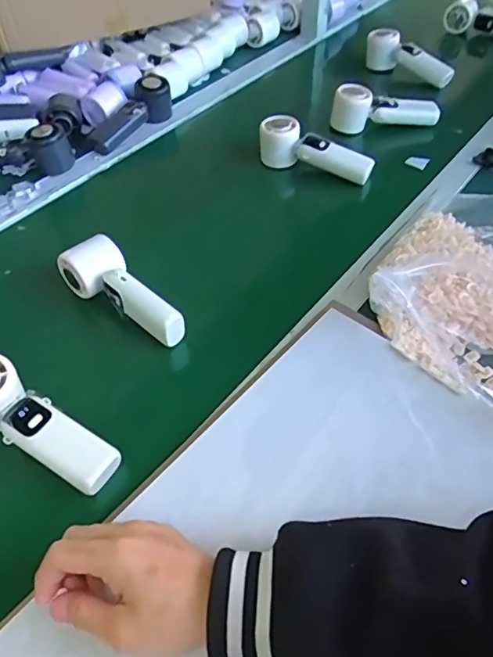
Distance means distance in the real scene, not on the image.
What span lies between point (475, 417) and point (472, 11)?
981 millimetres

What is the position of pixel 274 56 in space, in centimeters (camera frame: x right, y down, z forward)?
(5.9, -57.4, 109.5)

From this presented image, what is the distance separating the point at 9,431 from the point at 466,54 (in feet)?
3.745

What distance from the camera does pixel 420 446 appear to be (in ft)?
1.479

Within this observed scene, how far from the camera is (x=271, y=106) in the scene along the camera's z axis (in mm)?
1046

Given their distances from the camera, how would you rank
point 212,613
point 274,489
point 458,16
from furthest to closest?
point 458,16 > point 274,489 > point 212,613

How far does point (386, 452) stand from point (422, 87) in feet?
2.517

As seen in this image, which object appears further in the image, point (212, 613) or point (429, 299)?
point (429, 299)

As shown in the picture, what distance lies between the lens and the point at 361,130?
799mm

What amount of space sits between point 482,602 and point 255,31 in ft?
3.366

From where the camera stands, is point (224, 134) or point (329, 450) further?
point (224, 134)

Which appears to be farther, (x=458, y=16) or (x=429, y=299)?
(x=458, y=16)

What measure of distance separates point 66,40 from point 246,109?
1.100 feet

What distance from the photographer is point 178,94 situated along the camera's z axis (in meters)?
0.883

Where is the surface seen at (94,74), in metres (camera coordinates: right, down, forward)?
(-0.253, -0.423, 0.864)

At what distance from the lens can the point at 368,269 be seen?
1.970ft

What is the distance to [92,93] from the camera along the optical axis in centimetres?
82.5

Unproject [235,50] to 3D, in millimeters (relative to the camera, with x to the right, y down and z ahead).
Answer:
(-22, -527, 983)

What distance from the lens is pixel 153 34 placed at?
3.202ft

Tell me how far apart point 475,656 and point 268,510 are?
17.4 cm

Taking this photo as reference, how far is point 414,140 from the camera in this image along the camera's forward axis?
2.912 ft

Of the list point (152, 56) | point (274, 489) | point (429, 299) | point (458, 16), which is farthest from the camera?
point (458, 16)

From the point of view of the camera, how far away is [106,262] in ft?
1.866
